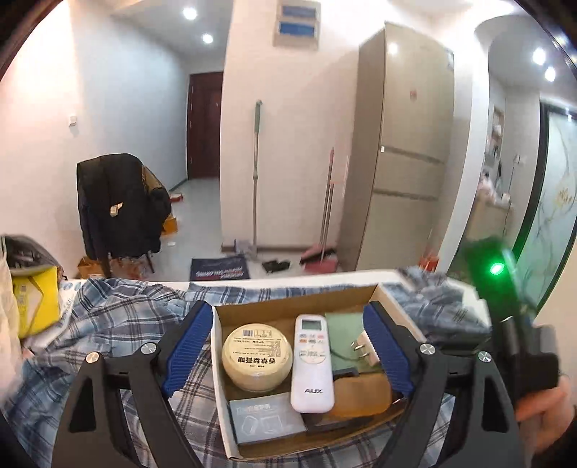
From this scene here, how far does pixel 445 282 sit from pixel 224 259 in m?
1.577

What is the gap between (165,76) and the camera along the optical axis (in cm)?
222.4

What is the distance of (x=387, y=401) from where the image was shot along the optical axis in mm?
158

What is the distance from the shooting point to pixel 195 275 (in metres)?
1.487

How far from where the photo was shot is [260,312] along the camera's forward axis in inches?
10.90

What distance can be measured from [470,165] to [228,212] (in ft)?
6.276

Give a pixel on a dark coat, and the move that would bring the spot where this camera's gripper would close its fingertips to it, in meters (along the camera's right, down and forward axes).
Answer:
(119, 205), offset (-0.986, -0.254, 0.876)

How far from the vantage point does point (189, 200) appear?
292.7 centimetres

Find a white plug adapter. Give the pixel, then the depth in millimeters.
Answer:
(362, 345), 244 millimeters

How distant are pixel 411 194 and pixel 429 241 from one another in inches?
26.09

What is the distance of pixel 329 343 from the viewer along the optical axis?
25.7cm

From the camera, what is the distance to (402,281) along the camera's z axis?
0.402 meters

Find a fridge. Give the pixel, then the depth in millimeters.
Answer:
(408, 155), 1055 millimeters

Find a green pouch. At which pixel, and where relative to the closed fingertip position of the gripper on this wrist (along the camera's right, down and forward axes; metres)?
[343,324], offset (0.075, 0.077, 0.152)

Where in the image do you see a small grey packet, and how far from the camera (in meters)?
(265, 418), 0.150 meters

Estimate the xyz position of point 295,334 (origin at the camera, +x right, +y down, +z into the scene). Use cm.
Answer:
(0.9, 11.0, 25.0)

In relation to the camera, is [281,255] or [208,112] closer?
[281,255]

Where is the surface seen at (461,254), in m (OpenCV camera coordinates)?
(2.033, 0.132, 2.027)

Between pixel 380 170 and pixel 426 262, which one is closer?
pixel 380 170

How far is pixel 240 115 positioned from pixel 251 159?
13.37 inches

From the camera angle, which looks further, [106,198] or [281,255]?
[281,255]

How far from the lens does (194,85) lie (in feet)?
10.231

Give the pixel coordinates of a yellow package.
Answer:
[32, 302]
